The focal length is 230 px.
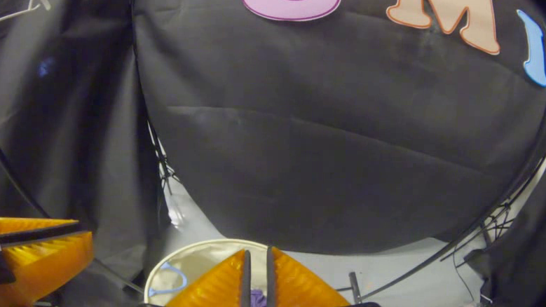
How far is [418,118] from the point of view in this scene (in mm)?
502

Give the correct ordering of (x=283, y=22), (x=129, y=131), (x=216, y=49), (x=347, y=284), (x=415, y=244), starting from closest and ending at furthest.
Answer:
(x=283, y=22), (x=216, y=49), (x=129, y=131), (x=347, y=284), (x=415, y=244)

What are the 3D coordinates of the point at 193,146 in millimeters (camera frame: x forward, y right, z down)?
(692, -258, -28)

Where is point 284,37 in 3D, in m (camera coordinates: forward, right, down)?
(0.495, 0.035, -0.332)

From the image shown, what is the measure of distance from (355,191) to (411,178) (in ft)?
0.608

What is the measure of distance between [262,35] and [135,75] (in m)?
0.425

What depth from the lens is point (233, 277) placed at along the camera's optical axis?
3.83 inches

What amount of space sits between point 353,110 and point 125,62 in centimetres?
70.4

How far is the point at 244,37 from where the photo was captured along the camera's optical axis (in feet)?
1.680

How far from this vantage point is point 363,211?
703 mm

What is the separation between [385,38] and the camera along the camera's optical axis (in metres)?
0.422

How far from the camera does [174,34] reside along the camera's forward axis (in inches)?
20.69

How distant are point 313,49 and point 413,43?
260 millimetres

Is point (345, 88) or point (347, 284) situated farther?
point (347, 284)

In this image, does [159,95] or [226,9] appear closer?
[226,9]

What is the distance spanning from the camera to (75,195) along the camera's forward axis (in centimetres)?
47.3

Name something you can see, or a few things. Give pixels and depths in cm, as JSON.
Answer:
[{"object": "pale floor", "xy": [417, 282], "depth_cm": 66.8}]

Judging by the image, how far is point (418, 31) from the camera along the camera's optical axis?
1.234 ft
